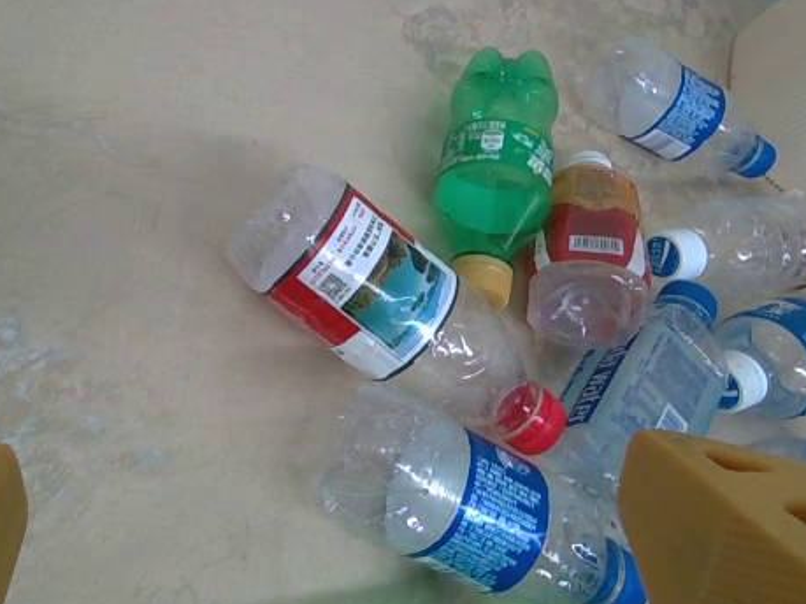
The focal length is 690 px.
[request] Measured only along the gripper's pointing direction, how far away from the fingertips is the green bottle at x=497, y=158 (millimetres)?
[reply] about 258 millimetres
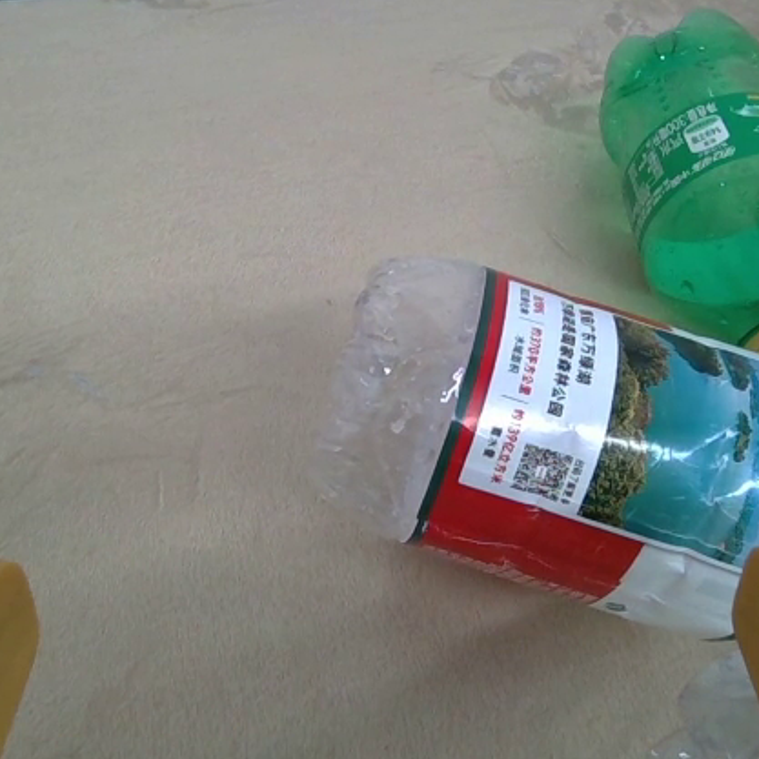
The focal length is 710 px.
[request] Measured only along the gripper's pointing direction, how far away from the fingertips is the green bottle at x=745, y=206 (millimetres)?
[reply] about 122 millimetres
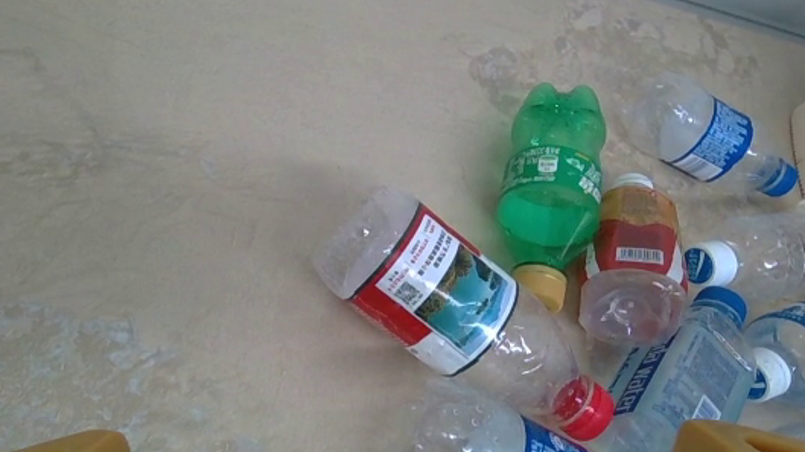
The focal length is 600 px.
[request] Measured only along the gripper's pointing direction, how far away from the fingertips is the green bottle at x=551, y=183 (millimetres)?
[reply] about 254 millimetres
